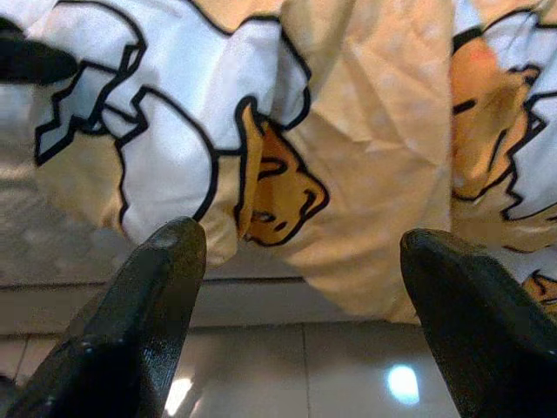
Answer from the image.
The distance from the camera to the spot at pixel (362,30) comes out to 24.5 cm.
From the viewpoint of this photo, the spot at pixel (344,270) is 34.4 cm away.
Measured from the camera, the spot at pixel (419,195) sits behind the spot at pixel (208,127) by 4.3 cm.
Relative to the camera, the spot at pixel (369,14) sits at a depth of 24.2 cm.
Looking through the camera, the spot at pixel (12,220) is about 35.7 cm away.
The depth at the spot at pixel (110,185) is 27.4 cm.
